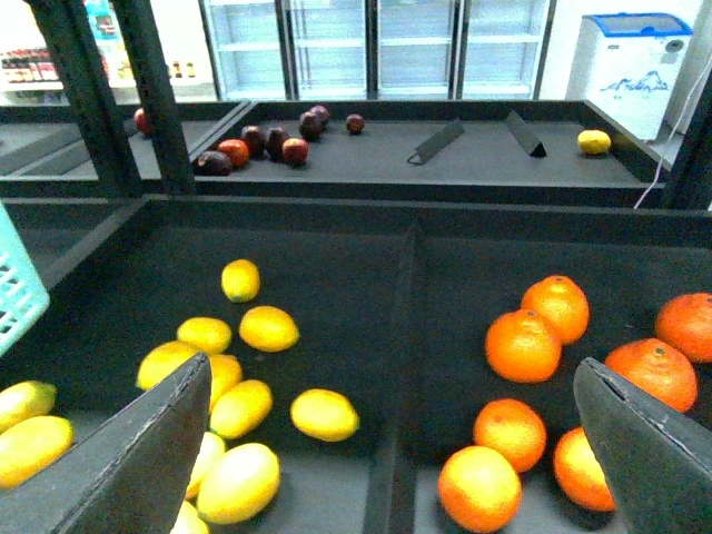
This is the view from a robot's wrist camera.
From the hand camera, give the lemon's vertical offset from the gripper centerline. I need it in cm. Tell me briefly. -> Around 32.6 cm down, I think.
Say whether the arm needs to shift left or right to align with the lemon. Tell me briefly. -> For the lemon, it's left.
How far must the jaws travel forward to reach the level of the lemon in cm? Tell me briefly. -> 28.3 cm.
